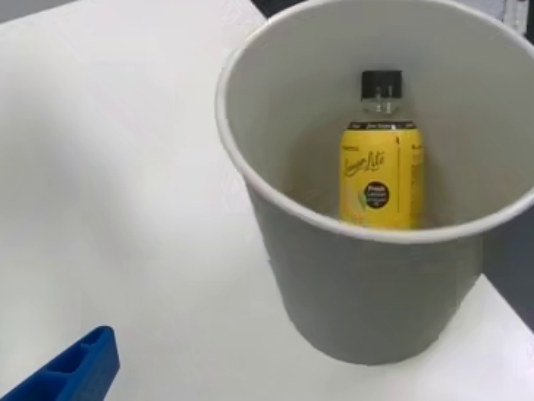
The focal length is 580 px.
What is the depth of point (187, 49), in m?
0.716
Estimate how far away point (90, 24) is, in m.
0.744
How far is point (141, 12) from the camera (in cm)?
76.2
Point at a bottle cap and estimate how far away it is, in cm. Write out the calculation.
Location: (371, 85)
Edges: (361, 85), (401, 85)
Span in pixels = 401 − 361 = 40 px
Actual span ≈ 2.9 cm
Distance from the camera = focal length × actual span ÷ span in pixels = 580 × 2.9 ÷ 40 = 42.0 cm
